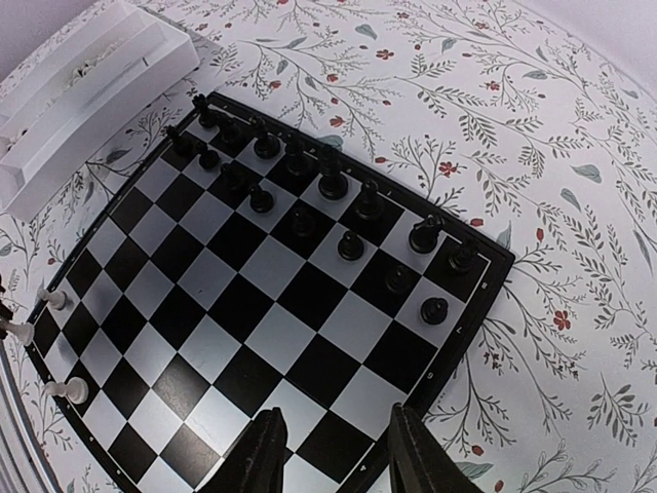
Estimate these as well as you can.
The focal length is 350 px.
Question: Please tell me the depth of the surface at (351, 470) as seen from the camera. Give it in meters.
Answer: 0.166 m

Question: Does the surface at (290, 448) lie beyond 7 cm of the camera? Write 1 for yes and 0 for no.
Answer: 1

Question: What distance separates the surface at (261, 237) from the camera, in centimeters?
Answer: 22.3 cm

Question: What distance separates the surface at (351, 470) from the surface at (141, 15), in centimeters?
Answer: 54.7 cm

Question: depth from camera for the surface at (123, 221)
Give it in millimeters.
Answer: 240 mm

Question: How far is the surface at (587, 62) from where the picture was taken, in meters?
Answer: 0.288 m

